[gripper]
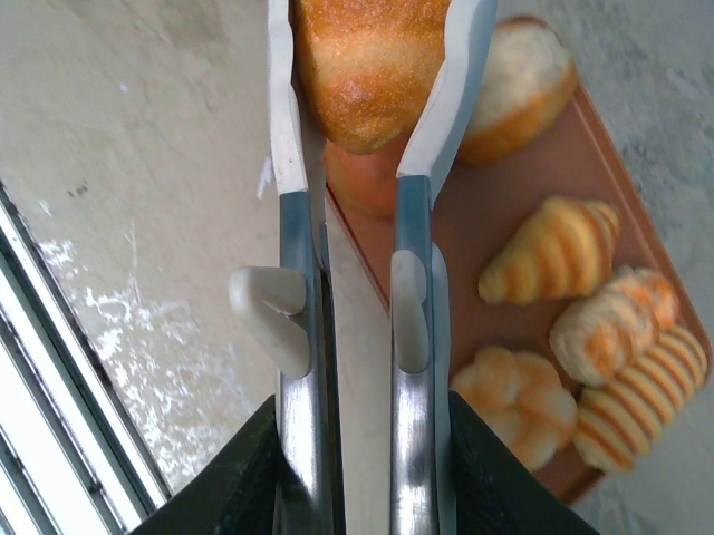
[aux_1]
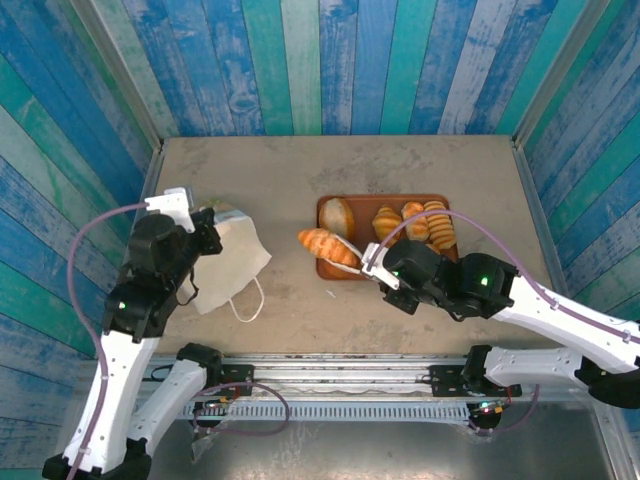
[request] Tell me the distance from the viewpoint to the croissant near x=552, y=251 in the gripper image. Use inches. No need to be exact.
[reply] 13
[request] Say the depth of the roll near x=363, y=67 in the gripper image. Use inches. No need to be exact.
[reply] 4
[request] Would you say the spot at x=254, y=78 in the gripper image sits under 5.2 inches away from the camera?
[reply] No
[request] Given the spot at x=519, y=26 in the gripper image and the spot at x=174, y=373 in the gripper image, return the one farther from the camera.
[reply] spot at x=519, y=26 in the gripper image
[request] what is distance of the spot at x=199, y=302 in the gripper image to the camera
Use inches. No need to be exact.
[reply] 12
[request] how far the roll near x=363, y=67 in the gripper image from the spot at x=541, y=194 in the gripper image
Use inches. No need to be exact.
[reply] 13
